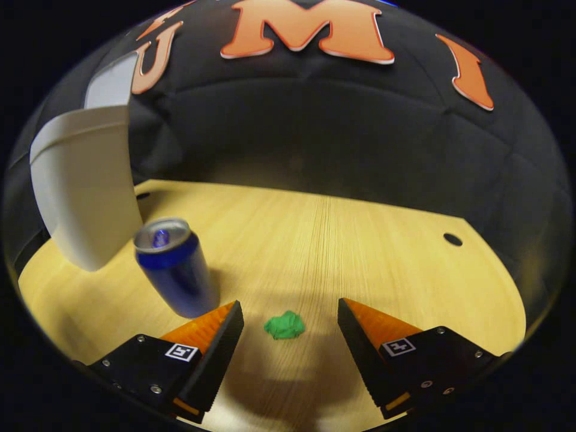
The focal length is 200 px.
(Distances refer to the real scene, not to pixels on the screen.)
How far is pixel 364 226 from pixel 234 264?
0.860 feet

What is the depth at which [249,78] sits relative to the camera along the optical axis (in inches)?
12.79

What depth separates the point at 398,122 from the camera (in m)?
0.33

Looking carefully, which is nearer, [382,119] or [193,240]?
[193,240]

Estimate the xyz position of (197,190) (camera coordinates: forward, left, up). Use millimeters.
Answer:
(500, 259, 84)

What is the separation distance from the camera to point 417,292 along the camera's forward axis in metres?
0.21

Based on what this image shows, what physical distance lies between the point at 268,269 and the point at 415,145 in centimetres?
44.3

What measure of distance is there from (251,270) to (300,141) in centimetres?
33.8

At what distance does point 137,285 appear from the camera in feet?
0.66

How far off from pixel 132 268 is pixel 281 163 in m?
0.42

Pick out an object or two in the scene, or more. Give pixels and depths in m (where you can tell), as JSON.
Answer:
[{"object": "pop can", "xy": [176, 267], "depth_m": 0.135}, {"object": "bin", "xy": [84, 186]}, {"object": "crumpled paper", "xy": [284, 325], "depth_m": 0.169}, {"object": "desktop", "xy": [354, 252], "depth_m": 0.297}]

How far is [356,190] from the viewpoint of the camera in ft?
1.54

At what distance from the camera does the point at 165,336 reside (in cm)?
7.8

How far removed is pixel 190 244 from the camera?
152mm

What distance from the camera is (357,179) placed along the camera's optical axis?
0.45 metres

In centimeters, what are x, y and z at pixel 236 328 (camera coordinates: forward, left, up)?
(12.0, 4.0, -9.8)

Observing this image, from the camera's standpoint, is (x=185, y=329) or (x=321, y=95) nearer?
(x=185, y=329)
